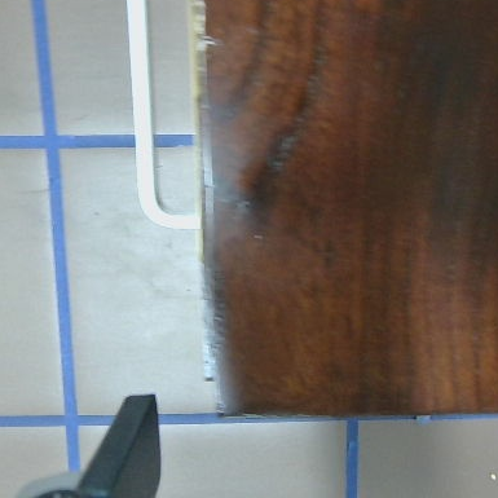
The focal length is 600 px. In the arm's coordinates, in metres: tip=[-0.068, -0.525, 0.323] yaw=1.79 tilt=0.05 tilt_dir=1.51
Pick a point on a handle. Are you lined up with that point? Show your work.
Handle: pixel (145, 145)
Going straight down, the gripper lands at: (307, 281)
Offset right in the picture ≈ -0.085 m
Offset up in the picture ≈ 0.062 m
Picture right, in the arm's axes = (cos(yaw), sin(yaw)) = (cos(1.79), sin(1.79)) = (-0.217, 0.976)
Picture up, in the arm's axes = (-sin(yaw), cos(yaw)) = (-0.976, -0.217)
Move = offset right × picture right + offset up × picture up = -0.085 × (-0.217, 0.976) + 0.062 × (-0.976, -0.217) = (-0.042, -0.096) m
New position = tip + move = (-0.068, -0.525) + (-0.042, -0.096) = (-0.110, -0.621) m
Distance to move = √((-0.042)² + (-0.096)²) = 0.105 m
Lined up (within 0.02 m)? 0.105 ≥ 0.02, so no
